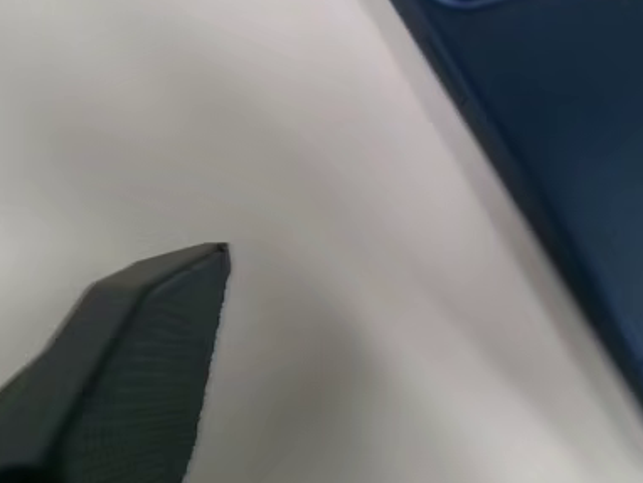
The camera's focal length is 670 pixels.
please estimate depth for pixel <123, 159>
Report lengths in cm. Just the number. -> 12.5
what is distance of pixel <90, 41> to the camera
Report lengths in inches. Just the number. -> 5.2
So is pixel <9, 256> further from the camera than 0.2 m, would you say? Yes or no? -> no
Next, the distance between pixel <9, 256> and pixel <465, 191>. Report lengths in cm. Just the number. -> 8.7
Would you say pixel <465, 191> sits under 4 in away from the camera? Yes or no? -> no
